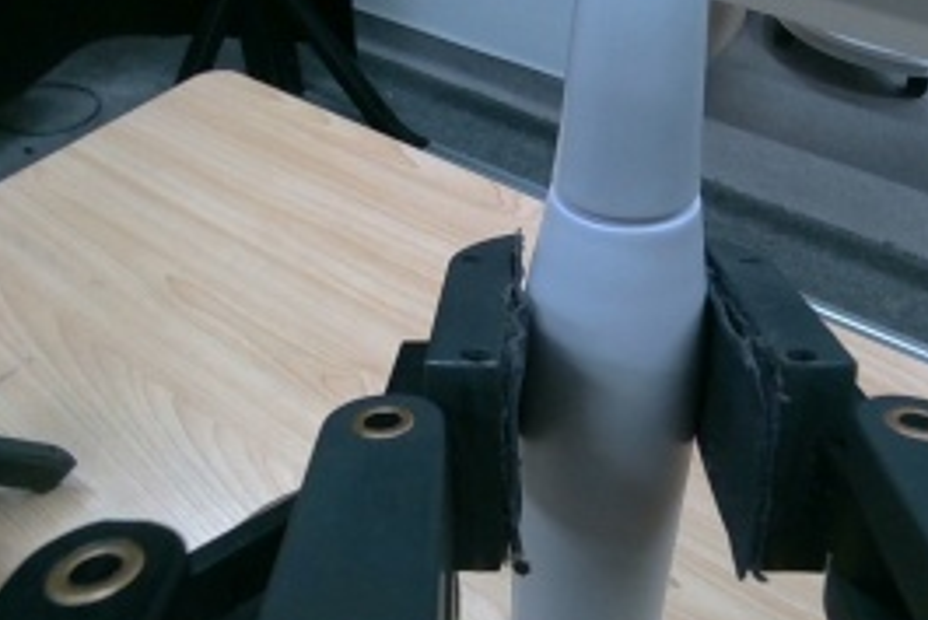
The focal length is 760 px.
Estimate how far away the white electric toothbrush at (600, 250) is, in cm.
8.6
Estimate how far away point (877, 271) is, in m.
1.306
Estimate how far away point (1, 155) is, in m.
1.448
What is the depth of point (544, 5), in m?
1.515
